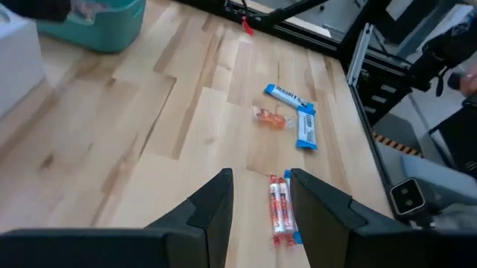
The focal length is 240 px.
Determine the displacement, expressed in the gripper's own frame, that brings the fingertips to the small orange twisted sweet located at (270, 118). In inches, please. Shift 1.4 in right, 2.0 in down and 11.0 in forward.
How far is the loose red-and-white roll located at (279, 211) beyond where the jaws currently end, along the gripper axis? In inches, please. About 5.7 in, forward only.
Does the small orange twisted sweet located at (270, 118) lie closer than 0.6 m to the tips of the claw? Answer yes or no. Yes.
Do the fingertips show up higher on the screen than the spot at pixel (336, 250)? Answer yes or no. Yes.
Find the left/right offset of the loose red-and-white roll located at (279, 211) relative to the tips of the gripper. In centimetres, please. Looks like 3.6 cm right.
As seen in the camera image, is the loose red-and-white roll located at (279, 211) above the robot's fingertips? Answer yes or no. No.
